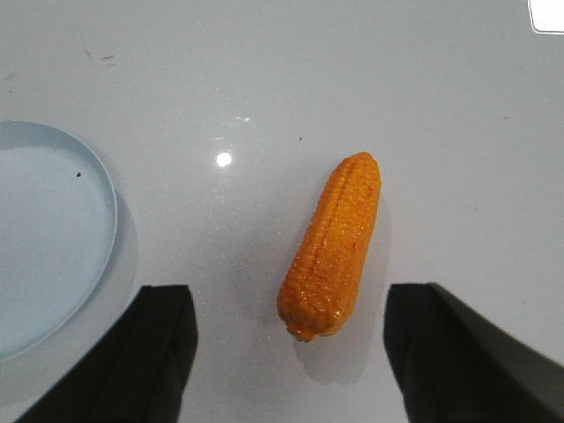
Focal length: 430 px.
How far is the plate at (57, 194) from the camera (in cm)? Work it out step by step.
True size ~ 16.0 cm
Edge pixels: (58, 129), (58, 328)
Size in the image = 328 - 129 = 199 px
Distance = focal length * true size / size in the image = 430 * 16.0 / 199 = 34.6 cm
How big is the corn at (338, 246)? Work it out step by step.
True size ~ 13.3 cm
Edge pixels: (298, 339), (376, 162)
Size in the image = sqrt((376 - 298)**2 + (339 - 162)**2) = 193 px
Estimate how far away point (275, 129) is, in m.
0.360
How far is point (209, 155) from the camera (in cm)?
35.4
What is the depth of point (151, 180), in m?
0.348
